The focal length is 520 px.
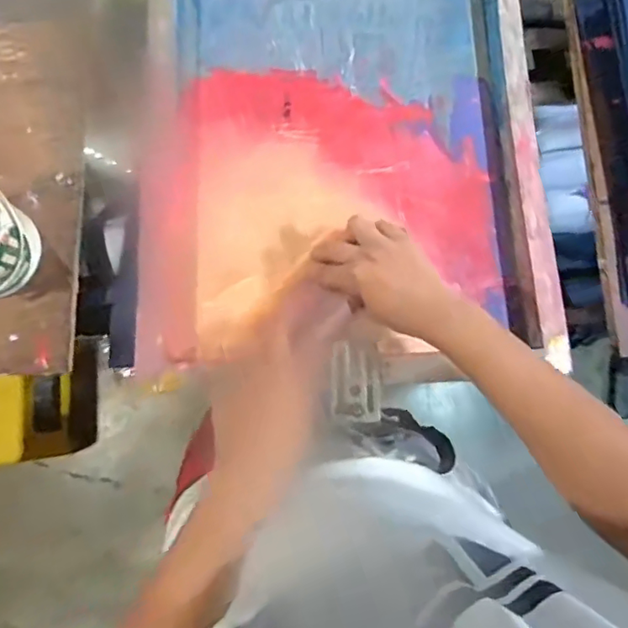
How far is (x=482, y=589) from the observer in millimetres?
317

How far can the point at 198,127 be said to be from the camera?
1.943 feet

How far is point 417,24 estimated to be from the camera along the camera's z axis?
0.63 meters

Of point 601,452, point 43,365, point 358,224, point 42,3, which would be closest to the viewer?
point 601,452

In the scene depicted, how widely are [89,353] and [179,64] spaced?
3.417 ft

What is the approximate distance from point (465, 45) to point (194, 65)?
344 mm

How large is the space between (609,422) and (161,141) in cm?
52.1

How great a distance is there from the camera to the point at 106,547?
1.49 meters

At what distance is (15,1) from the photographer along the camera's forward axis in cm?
61.7

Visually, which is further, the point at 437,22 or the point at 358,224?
the point at 437,22

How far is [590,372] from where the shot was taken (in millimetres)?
1518

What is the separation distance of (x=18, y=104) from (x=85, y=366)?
95.4 cm

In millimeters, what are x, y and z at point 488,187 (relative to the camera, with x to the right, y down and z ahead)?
(211, -155, 613)

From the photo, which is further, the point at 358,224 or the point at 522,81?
the point at 522,81

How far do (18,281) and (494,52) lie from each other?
0.62 meters

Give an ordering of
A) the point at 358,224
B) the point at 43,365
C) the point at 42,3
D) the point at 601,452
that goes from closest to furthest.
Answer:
the point at 601,452
the point at 358,224
the point at 43,365
the point at 42,3

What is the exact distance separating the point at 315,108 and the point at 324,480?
426 millimetres

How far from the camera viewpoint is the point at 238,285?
57.1cm

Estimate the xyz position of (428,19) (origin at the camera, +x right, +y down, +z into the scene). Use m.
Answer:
(0.148, -0.381, 0.629)

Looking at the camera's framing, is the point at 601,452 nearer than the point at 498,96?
Yes

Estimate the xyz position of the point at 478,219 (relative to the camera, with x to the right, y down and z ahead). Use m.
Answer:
(0.195, -0.114, 0.603)

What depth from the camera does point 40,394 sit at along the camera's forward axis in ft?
4.46

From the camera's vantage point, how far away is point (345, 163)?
1.982ft
